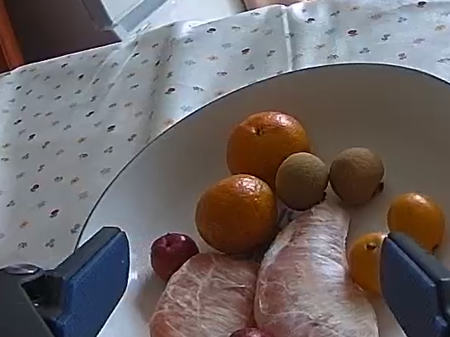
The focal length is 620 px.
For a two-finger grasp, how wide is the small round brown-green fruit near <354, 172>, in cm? Around 2.6 cm
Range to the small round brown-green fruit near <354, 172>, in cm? Around 27.9 cm
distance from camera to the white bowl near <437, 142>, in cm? Around 27.7 cm
